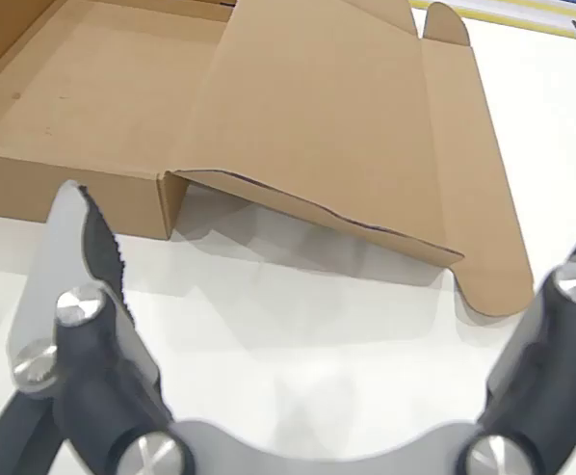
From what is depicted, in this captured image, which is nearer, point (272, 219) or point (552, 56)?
point (272, 219)

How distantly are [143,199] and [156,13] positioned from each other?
0.955 ft

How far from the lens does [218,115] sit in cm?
31.0

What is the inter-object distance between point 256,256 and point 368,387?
11.1 centimetres

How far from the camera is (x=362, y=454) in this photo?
0.870 ft

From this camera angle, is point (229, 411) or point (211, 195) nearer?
point (229, 411)

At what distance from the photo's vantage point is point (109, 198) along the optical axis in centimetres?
29.7

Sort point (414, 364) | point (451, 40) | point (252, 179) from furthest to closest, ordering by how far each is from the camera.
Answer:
point (451, 40), point (414, 364), point (252, 179)

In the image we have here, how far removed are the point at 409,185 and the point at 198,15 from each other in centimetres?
30.8

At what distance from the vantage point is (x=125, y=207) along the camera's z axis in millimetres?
302

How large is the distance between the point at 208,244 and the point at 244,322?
0.062 metres

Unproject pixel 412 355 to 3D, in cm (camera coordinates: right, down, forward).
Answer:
(7.9, 7.3, 29.7)

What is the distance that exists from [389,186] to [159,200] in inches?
6.35

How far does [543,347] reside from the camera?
0.067 m

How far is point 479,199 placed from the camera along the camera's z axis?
36.8cm

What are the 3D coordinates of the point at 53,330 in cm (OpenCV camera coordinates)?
(-4.0, 1.6, 8.6)

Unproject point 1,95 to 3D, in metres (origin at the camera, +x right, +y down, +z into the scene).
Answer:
(-0.242, -0.118, 0.391)

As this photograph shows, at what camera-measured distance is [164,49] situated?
0.445m

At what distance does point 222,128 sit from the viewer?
0.997 feet

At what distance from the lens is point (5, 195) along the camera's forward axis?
0.306m

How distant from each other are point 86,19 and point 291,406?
42.3cm

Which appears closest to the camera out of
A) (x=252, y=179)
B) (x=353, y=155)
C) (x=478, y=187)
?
(x=252, y=179)

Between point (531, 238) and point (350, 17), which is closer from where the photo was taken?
point (531, 238)
